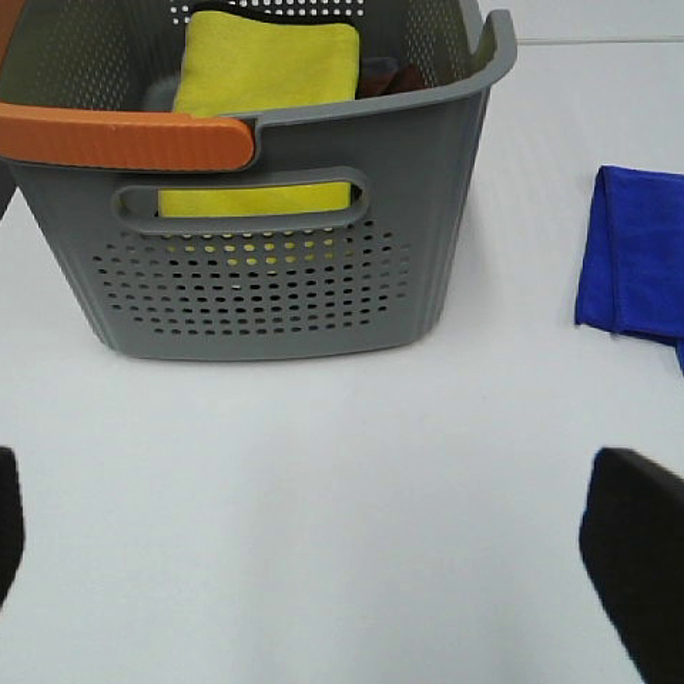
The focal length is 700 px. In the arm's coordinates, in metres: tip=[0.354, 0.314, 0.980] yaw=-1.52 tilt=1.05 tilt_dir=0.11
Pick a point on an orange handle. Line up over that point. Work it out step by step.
Orange handle: pixel (96, 134)
Where the gripper would land: below the picture
Gap right in the picture: about -0.087 m
Gap up in the picture: about 0.178 m
Picture right, in the arm's axes = (cos(yaw), sin(yaw)) = (cos(-1.52), sin(-1.52)) = (0.051, -0.999)
Picture up, in the arm's axes = (-sin(yaw), cos(yaw)) = (0.999, 0.051)
Move = gap right * picture right + gap up * picture up = -0.087 * (0.051, -0.999) + 0.178 * (0.999, 0.051) = (0.173, 0.096) m
New position = tip + move = (0.354, 0.314) + (0.173, 0.096) = (0.527, 0.410) m
Distance to move = sqrt(0.173^2 + 0.096^2) = 0.198 m
Lined up before the move (within 0.02 m)? 0.198 >= 0.02, so no
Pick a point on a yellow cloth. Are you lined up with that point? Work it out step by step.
Yellow cloth: pixel (267, 87)
Where the gripper would land: below the picture
Gap right in the picture: about -0.040 m
Gap up in the picture: about 0.387 m
Picture right, in the arm's axes = (cos(yaw), sin(yaw)) = (cos(-1.52), sin(-1.52)) = (0.051, -0.999)
Picture up, in the arm's axes = (-sin(yaw), cos(yaw)) = (0.999, 0.051)
Move = gap right * picture right + gap up * picture up = -0.040 * (0.051, -0.999) + 0.387 * (0.999, 0.051) = (0.385, 0.060) m
New position = tip + move = (0.354, 0.314) + (0.385, 0.060) = (0.739, 0.374) m
Distance to move = sqrt(0.385^2 + 0.060^2) = 0.390 m
Lined up (within 0.02 m)? 0.390 >= 0.02, so no
